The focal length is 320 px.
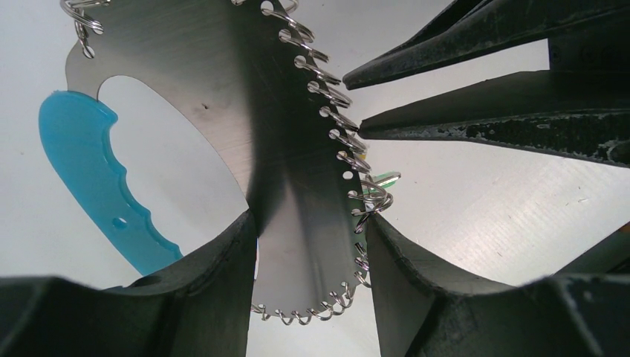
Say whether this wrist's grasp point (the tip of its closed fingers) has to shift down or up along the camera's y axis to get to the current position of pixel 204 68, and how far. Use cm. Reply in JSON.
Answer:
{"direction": "up", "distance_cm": 5.7}

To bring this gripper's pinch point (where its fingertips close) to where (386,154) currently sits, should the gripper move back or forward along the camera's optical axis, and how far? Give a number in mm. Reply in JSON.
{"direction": "forward", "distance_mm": 136}

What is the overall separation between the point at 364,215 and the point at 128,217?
0.108 metres

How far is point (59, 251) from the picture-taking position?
1.296ft

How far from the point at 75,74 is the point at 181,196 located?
0.789 ft

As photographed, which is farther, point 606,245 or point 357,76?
point 606,245

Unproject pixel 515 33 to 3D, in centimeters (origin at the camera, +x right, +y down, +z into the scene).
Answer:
(4.9, -3.7, 7.9)

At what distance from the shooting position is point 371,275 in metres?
0.138

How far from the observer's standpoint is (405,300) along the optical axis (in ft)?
0.281

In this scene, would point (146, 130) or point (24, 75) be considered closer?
point (146, 130)

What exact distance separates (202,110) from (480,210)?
9.61 inches

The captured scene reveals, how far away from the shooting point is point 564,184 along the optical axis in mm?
256

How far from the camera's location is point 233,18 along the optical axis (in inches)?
4.06

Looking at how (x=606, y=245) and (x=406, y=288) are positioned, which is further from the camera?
(x=606, y=245)

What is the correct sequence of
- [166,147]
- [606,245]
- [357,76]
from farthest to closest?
1. [166,147]
2. [606,245]
3. [357,76]

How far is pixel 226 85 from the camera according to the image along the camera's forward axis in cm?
11.5

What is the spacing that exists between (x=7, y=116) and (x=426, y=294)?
0.516 m

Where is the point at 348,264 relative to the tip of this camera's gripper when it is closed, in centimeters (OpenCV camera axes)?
(1.7, 2.2, 0.4)

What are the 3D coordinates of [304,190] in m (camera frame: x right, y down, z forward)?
(-0.006, 0.004, 0.135)

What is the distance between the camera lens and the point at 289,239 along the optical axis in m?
0.147

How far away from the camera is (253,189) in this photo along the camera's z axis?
0.136 meters

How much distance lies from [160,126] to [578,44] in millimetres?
343

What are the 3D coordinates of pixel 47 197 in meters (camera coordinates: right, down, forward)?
(-0.331, 0.020, 0.387)

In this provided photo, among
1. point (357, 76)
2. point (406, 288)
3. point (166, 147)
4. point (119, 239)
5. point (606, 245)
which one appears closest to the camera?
point (406, 288)

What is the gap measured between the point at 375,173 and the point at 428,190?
0.048m

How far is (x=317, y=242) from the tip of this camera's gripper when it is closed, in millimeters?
11

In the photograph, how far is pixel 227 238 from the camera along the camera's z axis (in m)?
0.108
